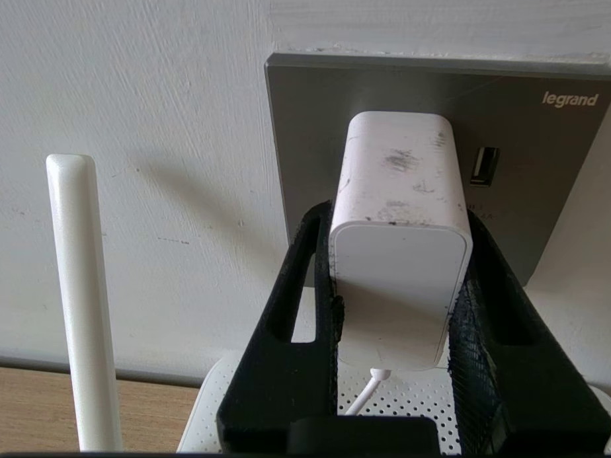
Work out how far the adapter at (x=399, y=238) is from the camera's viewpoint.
about 9.2 centimeters
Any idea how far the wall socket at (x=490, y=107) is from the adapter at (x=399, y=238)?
about 5.5 centimeters
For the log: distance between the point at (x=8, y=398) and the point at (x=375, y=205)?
about 26.9 centimeters
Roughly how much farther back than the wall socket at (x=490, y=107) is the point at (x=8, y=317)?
about 14.1 centimeters
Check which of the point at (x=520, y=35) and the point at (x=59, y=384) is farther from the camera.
the point at (x=59, y=384)
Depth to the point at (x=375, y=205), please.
about 9.5 centimeters
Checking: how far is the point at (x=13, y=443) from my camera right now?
about 24.6 centimeters
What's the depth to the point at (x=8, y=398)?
about 26.2 centimeters
